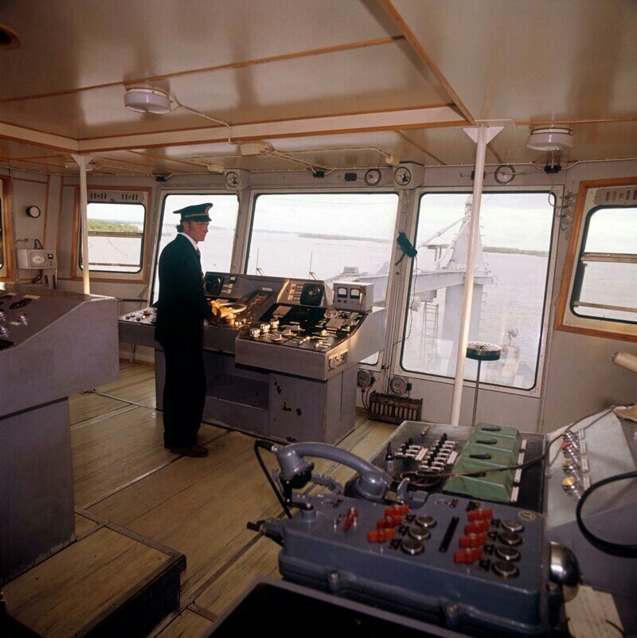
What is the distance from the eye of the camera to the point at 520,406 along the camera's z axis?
415 cm

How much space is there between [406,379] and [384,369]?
248 mm

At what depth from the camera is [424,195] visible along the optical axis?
455cm

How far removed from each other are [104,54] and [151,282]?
4244mm

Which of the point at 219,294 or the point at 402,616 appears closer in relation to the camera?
the point at 402,616

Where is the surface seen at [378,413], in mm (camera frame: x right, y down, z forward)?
(579, 913, 4566)

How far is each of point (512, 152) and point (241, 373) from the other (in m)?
2.96

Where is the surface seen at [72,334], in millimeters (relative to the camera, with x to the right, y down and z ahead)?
(-1096, 71, 2113)

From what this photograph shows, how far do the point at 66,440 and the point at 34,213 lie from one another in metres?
4.99

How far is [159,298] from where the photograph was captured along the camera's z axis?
3477 mm

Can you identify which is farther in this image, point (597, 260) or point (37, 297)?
point (597, 260)

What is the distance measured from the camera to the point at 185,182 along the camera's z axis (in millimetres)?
5887

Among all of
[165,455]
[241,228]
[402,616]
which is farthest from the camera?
[241,228]

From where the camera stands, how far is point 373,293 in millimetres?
4133

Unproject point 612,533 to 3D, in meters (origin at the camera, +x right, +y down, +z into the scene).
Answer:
(0.74, 0.54, 1.19)

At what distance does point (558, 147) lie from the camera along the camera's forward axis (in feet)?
9.82

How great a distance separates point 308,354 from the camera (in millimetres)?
3381

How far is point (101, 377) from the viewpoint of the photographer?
2.28 meters

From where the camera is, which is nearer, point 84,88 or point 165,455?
point 84,88

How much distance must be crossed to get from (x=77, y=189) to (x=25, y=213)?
0.71 meters

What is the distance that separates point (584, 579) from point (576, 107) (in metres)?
2.22

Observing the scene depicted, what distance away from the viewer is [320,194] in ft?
16.6

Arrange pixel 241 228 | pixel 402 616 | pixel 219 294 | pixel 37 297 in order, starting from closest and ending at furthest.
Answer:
1. pixel 402 616
2. pixel 37 297
3. pixel 219 294
4. pixel 241 228
